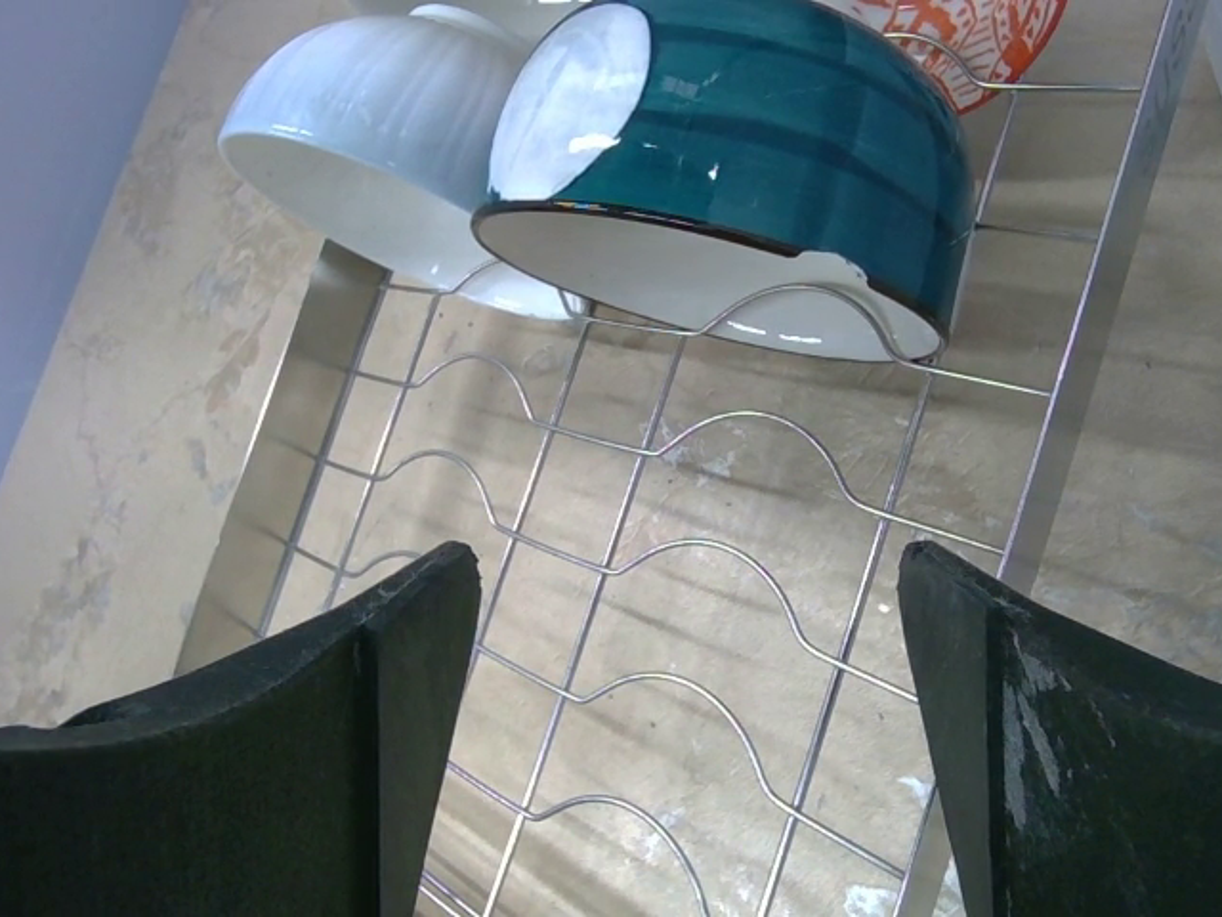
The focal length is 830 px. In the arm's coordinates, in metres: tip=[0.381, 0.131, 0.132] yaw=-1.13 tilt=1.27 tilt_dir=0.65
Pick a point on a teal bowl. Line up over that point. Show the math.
Teal bowl: at (730, 157)
Going straight down, the gripper lands at: (918, 628)
Gap right in the picture ≈ 0.020 m (as if seen from straight overhead; perspective puts the point's pixel left of the landing spot)
Gap up in the picture ≈ 0.068 m
Picture right, in the arm's axes = (cos(yaw), sin(yaw)) = (cos(-1.13), sin(-1.13)) = (0.427, -0.904)
Picture up, in the arm's axes = (-sin(yaw), cos(yaw)) = (0.904, 0.427)
Move = gap right × picture right + gap up × picture up = 0.020 × (0.427, -0.904) + 0.068 × (0.904, 0.427) = (0.070, 0.011) m
New position = tip + move = (0.381, 0.131) + (0.070, 0.011) = (0.451, 0.142) m
Distance to move = √(0.070² + 0.011²) = 0.071 m
Lined up before the move (within 0.02 m)? 0.071 ≥ 0.02, so no
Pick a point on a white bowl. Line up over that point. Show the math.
White bowl: at (358, 132)
Going straight down, the gripper lands at: (918, 628)
Gap right in the picture ≈ -0.093 m
Gap up in the picture ≈ 0.124 m
Picture right, in the arm's axes = (cos(yaw), sin(yaw)) = (cos(-1.13), sin(-1.13)) = (0.427, -0.904)
Picture up, in the arm's axes = (-sin(yaw), cos(yaw)) = (0.904, 0.427)
Move = gap right × picture right + gap up × picture up = -0.093 × (0.427, -0.904) + 0.124 × (0.904, 0.427) = (0.072, 0.137) m
New position = tip + move = (0.381, 0.131) + (0.072, 0.137) = (0.453, 0.268) m
Distance to move = √(0.072² + 0.137²) = 0.155 m
Lined up before the move (within 0.02 m)? 0.155 ≥ 0.02, so no
